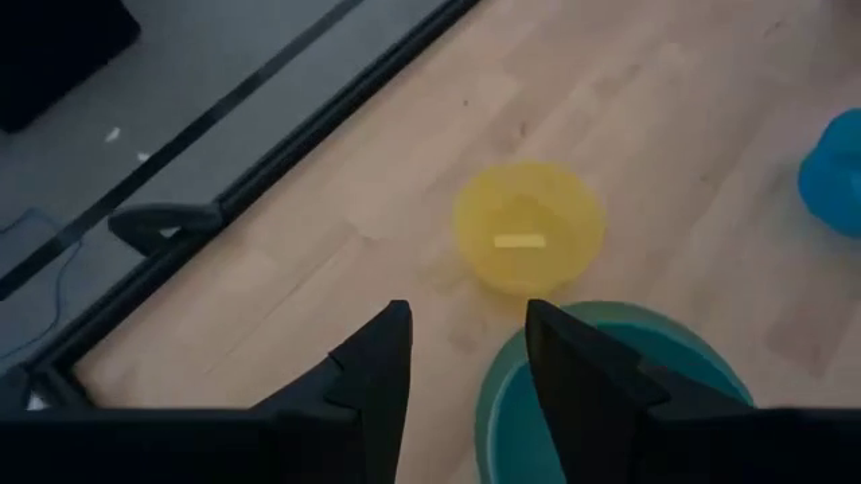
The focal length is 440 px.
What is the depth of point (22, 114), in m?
1.517
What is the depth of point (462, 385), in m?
0.344
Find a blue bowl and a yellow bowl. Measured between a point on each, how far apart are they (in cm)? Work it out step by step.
Blue bowl: at (515, 452), depth ≈ 28.6 cm
Yellow bowl: at (530, 222), depth ≈ 40.0 cm
Offset in the image plane ≈ 16.1 cm
Depth offset = 40.0 - 28.6 = 11.4 cm
Straight-line distance = √(offset in the image plane² + depth offset²) = √(16.1² + 11.4²) = 19.7 cm
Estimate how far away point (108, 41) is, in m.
1.624
